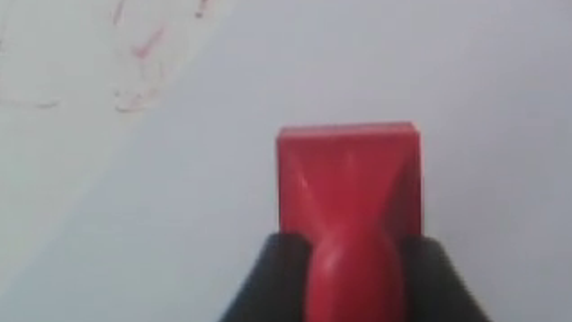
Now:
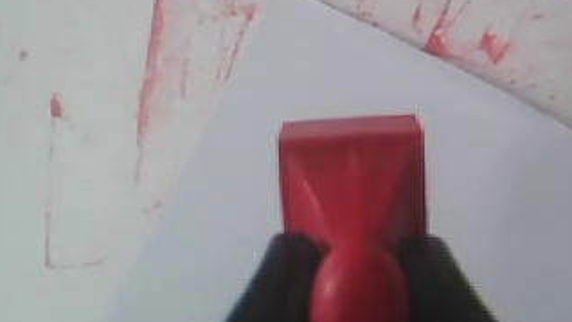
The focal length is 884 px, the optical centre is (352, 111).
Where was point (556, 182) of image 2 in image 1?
[565, 96]
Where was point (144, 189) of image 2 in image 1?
[121, 34]
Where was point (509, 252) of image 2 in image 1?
[507, 160]
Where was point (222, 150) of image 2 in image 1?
[220, 5]
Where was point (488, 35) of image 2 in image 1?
out of view
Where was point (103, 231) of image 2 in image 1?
[62, 72]
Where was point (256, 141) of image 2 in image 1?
[260, 2]
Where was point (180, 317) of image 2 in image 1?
[137, 181]
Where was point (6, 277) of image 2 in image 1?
out of view
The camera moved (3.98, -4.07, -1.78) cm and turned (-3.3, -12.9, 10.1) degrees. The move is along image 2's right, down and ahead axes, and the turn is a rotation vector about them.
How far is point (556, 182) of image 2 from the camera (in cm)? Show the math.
In image 1: (565, 96)
Lens distortion: small
Corrected for the turn = (565, 96) rotated by (3.3, 12.9, -10.1) degrees = (781, -18)
Shift in x = 781 - 556 = 225 px
Pixels from centre = 781 - 352 = 429 px
Depth = (focal length * move right - pixels from centre * move ahead) / shift = (884 * 3.98 - 429 * (-1.78)) / 225 = (3518.32 - (-763.62)) / 225 = 4281.94 / 225 = 19.0 cm
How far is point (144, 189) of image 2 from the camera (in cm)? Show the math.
In image 1: (121, 34)
Lens distortion: small
Corrected for the turn = (121, 34) rotated by (3.3, 12.9, -10.1) degrees = (310, 9)
Shift in y = 9 - 189 = -180 px
Pixels from centre = 9 - 111 = -102 px
Depth = (focal length * move down - pixels from centre * move ahead) / shift = (884 * (-4.07) - (-102) * (-1.78)) / (-180) = (-3597.88 - 181.56) / (-180) = -3779.44 / (-180) = 21.0 cm
